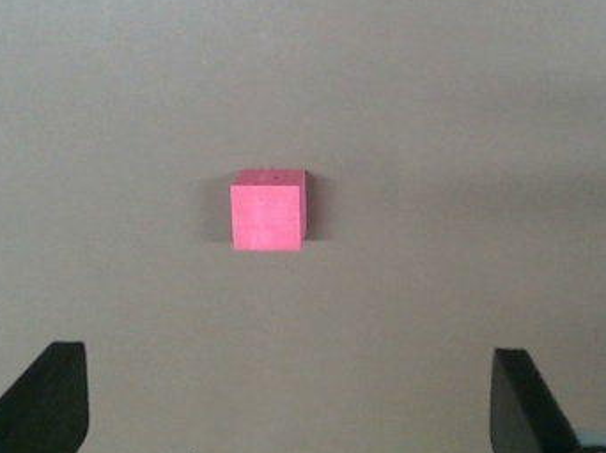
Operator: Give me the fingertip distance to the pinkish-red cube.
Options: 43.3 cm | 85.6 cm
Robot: 43.3 cm
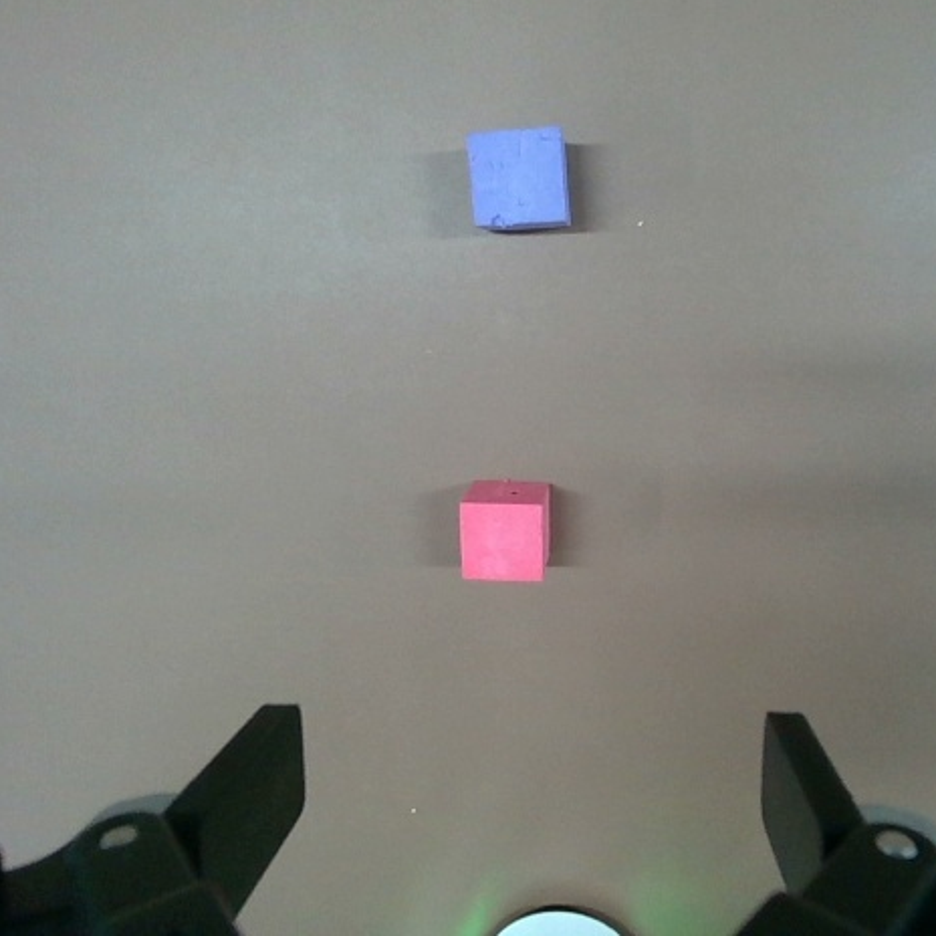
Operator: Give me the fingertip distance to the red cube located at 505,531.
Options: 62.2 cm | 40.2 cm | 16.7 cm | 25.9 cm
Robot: 40.2 cm
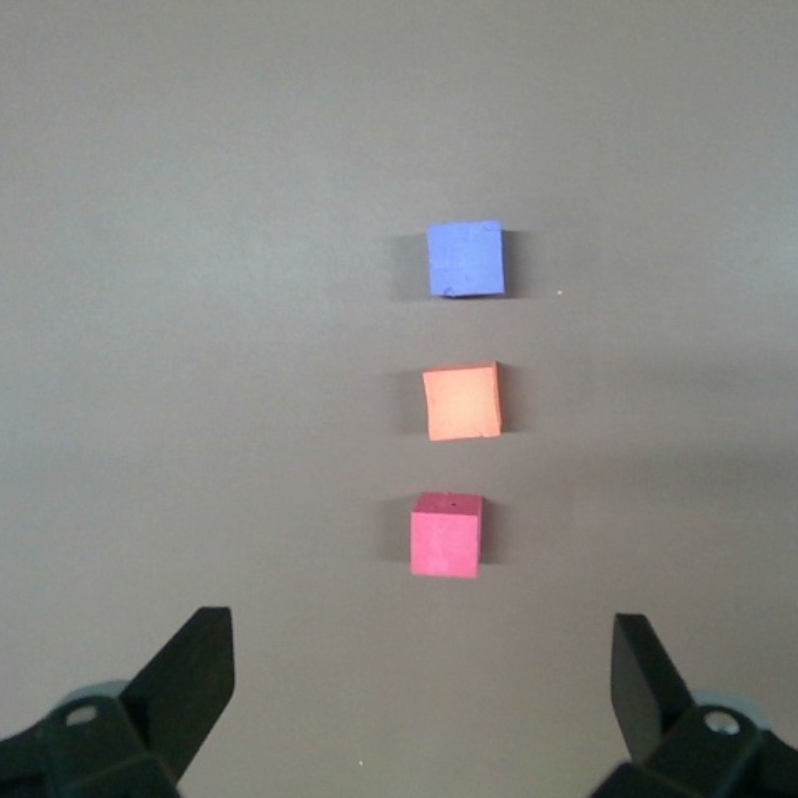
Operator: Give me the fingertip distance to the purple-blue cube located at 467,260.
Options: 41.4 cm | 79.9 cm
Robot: 41.4 cm
